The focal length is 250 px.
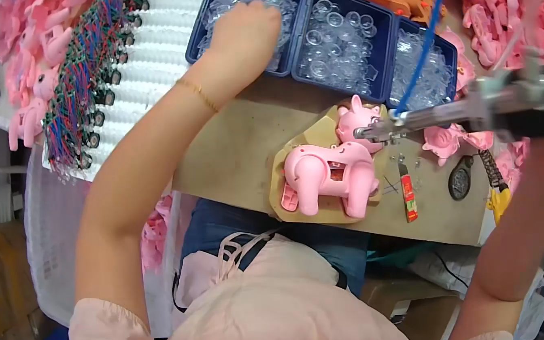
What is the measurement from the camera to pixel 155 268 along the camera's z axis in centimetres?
88.2

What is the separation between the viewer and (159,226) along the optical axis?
2.951 ft

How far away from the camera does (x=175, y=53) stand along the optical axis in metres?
0.320

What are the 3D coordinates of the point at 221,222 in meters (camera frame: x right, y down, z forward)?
(-0.093, 0.095, 0.440)

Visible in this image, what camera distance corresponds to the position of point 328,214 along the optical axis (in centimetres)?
33.8

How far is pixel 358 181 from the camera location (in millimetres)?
287

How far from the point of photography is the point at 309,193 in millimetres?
278

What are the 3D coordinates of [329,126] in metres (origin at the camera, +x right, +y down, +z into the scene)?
(0.076, -0.059, 0.322)

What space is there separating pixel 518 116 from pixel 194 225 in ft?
1.646

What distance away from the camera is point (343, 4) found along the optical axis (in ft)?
1.030

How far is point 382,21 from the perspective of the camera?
325 millimetres

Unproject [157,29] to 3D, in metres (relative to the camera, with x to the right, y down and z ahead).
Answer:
(-0.183, -0.214, 0.312)

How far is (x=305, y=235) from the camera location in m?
0.469
